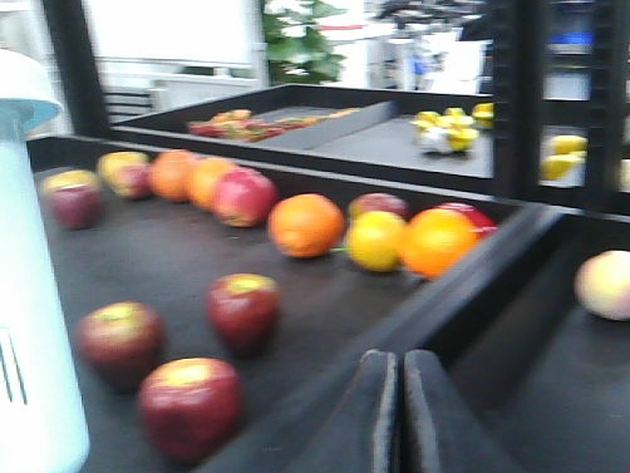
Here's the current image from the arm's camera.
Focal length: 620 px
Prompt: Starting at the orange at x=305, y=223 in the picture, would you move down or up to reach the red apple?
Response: down

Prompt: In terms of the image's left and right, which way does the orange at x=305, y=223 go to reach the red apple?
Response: left

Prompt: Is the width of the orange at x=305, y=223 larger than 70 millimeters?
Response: yes

